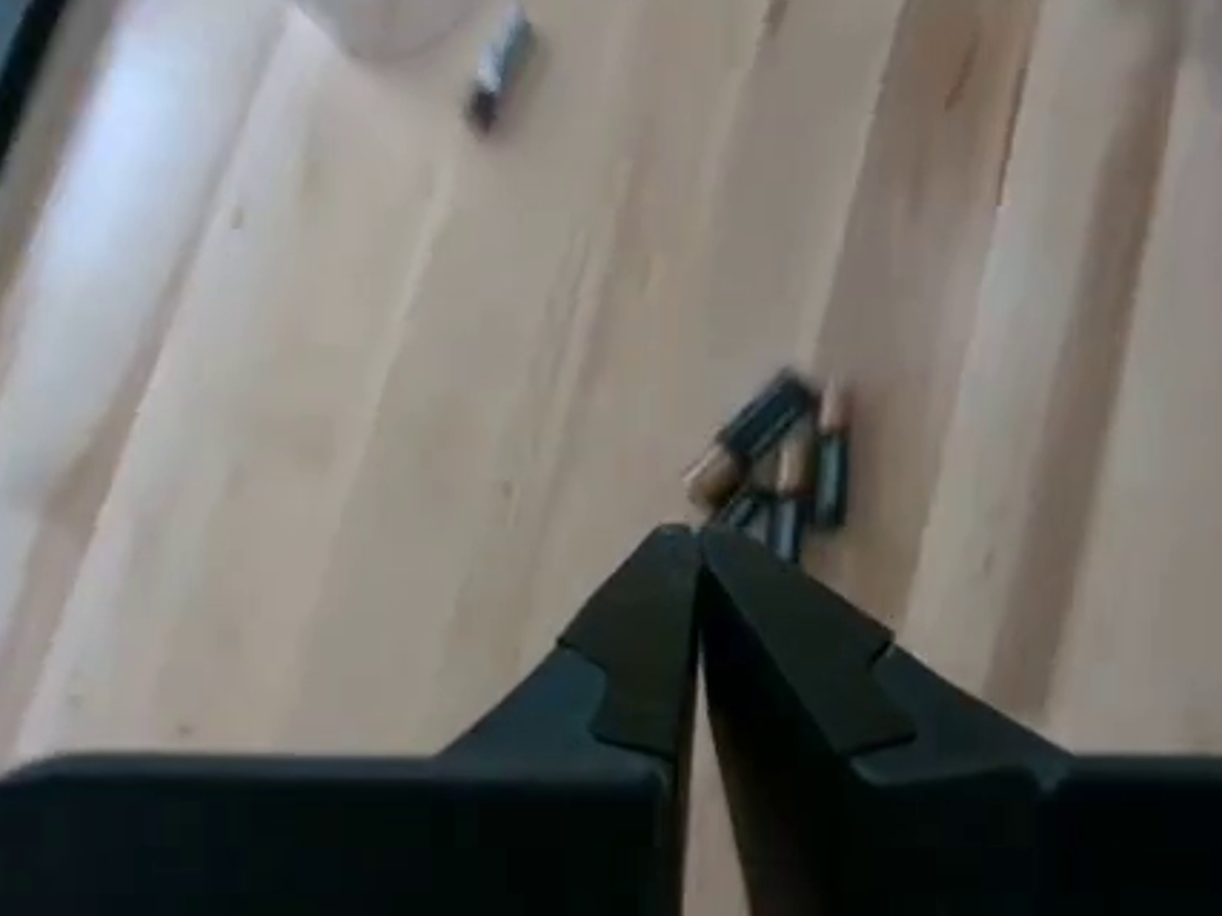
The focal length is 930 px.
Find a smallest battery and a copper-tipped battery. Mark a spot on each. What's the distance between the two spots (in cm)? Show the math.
Smallest battery: at (505, 58), depth ≈ 33.5 cm
Copper-tipped battery: at (834, 402), depth ≈ 28.9 cm
Offset in the image plane ≈ 16.5 cm
Depth offset = 33.5 - 28.9 = 4.6 cm
Straight-line distance = sqrt(offset in the image plane^2 + depth offset^2) = sqrt(16.5^2 + 4.6^2) = 17.1 cm
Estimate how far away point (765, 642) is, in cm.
7.6
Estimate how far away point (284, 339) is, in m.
0.329
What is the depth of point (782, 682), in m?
0.071
